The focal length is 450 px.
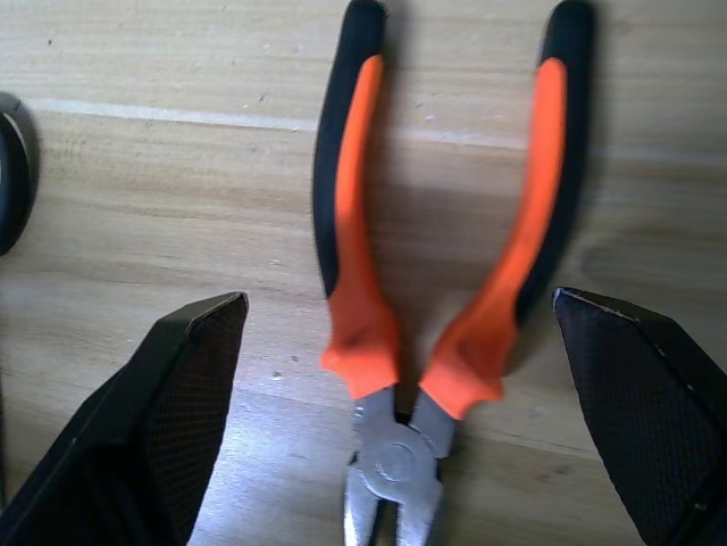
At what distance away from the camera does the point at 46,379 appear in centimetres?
15.2

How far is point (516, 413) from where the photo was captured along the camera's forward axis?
4.66 inches

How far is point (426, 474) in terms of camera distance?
0.110 metres

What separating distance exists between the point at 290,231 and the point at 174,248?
4.0cm

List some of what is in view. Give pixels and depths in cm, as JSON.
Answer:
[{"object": "orange-and-black pliers", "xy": [484, 316], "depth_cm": 10.7}]

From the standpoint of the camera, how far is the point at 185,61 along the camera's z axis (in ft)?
0.474

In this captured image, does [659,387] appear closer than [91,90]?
Yes

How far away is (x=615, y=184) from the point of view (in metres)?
0.115

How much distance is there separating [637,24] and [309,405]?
0.137 meters

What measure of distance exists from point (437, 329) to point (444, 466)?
0.038 meters

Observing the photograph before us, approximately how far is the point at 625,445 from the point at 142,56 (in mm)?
171

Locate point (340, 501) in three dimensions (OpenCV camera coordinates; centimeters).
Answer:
(-0.5, 6.7, 12.9)

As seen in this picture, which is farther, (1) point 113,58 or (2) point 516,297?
(1) point 113,58

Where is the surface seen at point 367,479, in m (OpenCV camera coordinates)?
(0.003, 0.053, 0.113)

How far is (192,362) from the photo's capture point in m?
0.070

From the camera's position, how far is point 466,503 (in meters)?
0.120

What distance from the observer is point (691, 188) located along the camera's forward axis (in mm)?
112
